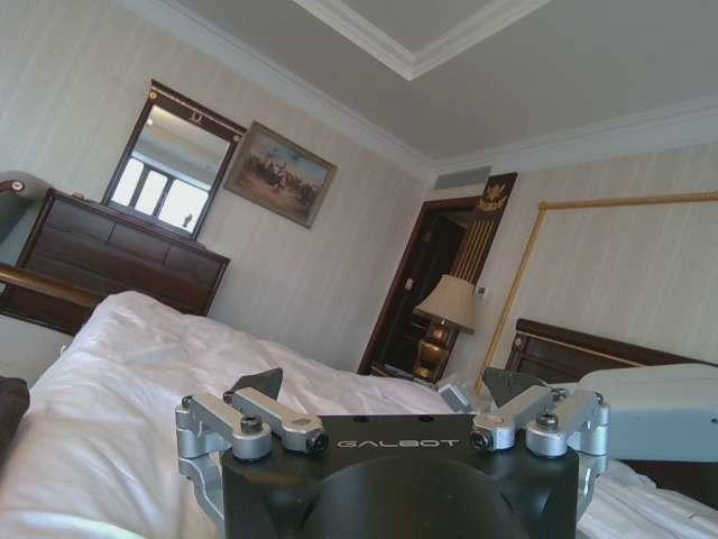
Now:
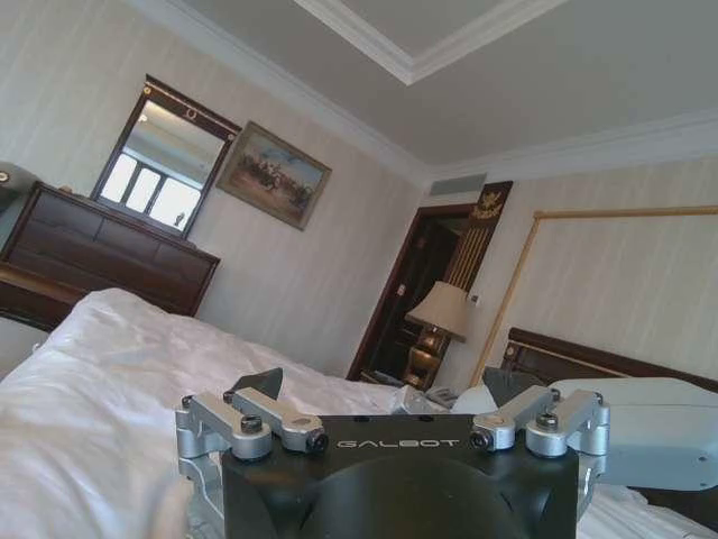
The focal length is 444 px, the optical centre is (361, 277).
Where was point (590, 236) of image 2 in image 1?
[595, 225]
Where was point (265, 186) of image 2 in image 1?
[271, 186]
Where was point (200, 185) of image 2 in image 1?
[207, 186]
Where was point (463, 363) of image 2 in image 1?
[472, 354]
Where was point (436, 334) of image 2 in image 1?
[445, 326]
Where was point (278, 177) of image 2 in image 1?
[284, 176]
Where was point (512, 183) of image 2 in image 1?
[516, 175]
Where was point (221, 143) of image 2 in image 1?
[227, 144]
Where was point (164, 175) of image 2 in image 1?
[171, 177]
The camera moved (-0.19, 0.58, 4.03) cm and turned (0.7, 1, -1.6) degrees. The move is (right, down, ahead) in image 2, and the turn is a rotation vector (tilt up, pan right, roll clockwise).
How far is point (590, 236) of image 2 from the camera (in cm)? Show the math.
Same point in image 1: (595, 225)
Lens distortion: small
With the camera's turn undone = (595, 225) rotated by (-0.7, -1, 1.6) degrees = (586, 237)
Parallax in x = 586 - 590 = -4 px, too small to triangulate
Depth by eye ~ 251.7 cm
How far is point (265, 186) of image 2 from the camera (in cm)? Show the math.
Same point in image 1: (271, 186)
Lens distortion: small
With the camera's turn undone = (271, 186) rotated by (-0.7, -1, 1.6) degrees = (266, 189)
Parallax in y = 189 - 186 = 3 px, too small to triangulate
Depth by eye ~ 364.1 cm
